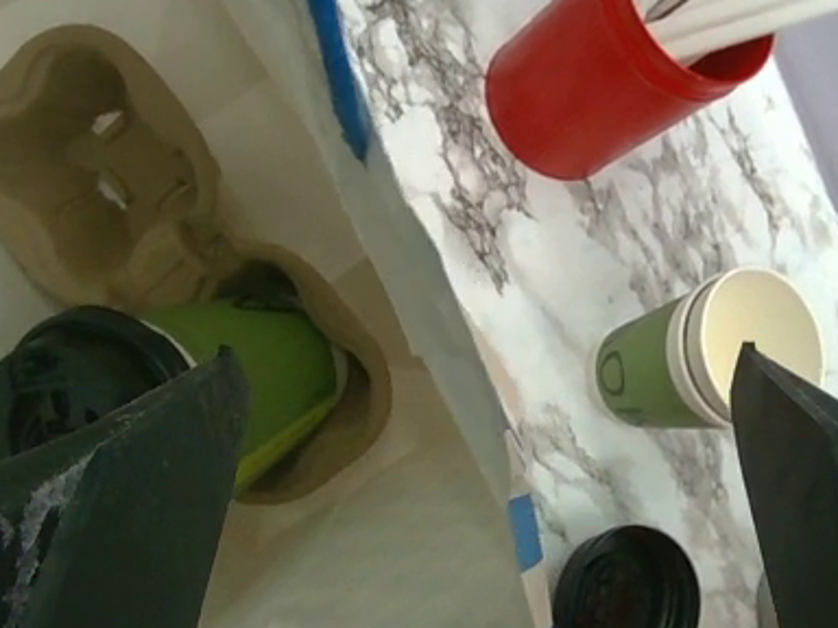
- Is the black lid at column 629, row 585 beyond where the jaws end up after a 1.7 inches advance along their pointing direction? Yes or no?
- Yes
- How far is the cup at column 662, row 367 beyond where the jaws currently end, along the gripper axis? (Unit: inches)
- ~6.9 inches
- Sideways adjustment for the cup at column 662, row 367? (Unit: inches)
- Right by 3.3 inches
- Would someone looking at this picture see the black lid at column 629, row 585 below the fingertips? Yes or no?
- Yes
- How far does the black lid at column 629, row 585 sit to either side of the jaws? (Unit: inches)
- Right by 2.8 inches
